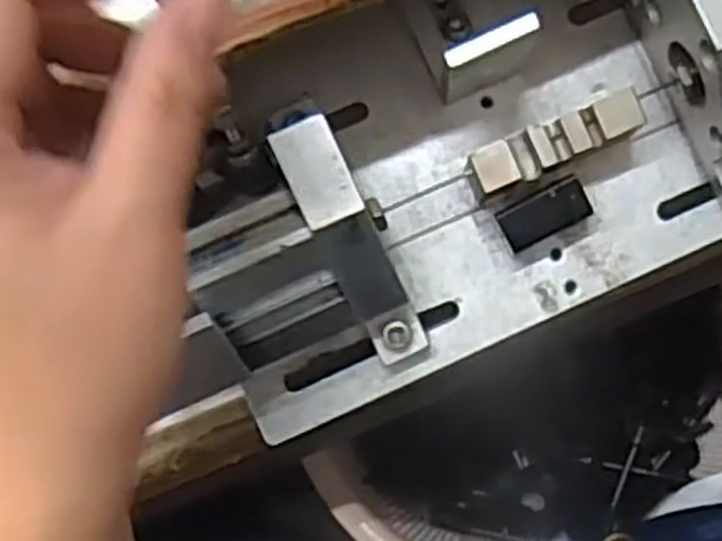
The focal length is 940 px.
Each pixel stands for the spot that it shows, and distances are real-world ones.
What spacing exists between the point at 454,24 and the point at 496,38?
0.172ft

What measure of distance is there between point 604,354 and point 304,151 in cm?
34.5

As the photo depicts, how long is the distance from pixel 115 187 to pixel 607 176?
0.227 meters

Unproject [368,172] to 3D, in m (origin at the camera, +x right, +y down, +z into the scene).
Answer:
(0.006, -0.040, 0.386)

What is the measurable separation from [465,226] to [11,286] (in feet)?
0.685

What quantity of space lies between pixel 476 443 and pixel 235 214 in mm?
362

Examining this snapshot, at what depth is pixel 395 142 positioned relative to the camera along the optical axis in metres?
0.388

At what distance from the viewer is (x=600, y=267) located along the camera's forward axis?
0.379 metres

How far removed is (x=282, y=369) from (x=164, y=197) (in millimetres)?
173

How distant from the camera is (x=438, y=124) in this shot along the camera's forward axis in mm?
388

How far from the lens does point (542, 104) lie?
38.5cm

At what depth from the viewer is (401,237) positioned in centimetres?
38.5

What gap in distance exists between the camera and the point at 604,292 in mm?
380

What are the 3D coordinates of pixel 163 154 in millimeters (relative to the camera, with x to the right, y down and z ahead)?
(-43, -26, 221)

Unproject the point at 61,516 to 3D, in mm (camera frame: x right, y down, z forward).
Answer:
(-69, 58, 231)

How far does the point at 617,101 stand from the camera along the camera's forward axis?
350 millimetres

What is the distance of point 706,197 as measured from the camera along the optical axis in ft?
1.240

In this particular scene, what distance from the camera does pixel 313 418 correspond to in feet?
1.268
